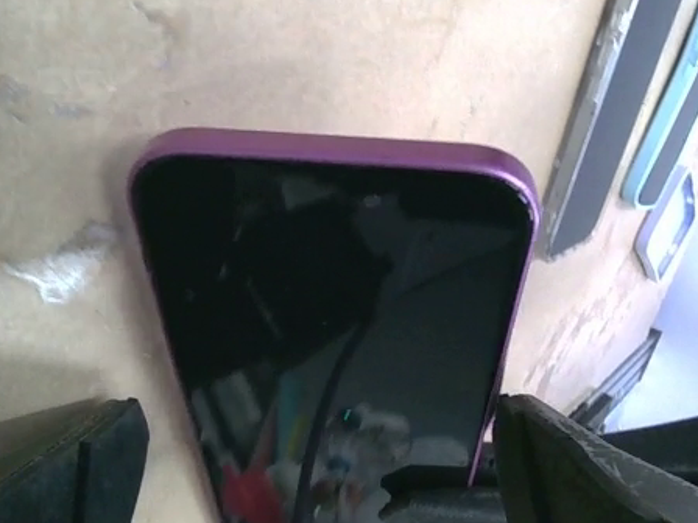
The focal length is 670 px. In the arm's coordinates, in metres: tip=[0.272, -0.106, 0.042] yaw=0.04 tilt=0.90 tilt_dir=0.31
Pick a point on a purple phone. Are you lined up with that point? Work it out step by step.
Purple phone: pixel (335, 307)
Going straight down, the gripper lands at: (322, 410)
Error right in the picture ~ -0.001 m
Error up in the picture ~ 0.031 m
Picture right, in the arm's axes = (cos(yaw), sin(yaw)) = (cos(0.04), sin(0.04)) = (0.999, 0.040)
Picture up, in the arm's axes = (-sin(yaw), cos(yaw)) = (-0.040, 0.999)
Move = error right * picture right + error up * picture up = -0.001 * (0.999, 0.040) + 0.031 * (-0.040, 0.999) = (-0.002, 0.031) m
New position = tip + move = (0.272, -0.106) + (-0.002, 0.031) = (0.270, -0.075) m
Distance to move = sqrt((-0.002)**2 + 0.031**2) = 0.031 m
Lined up (within 0.02 m)? 0.031 >= 0.02, so no
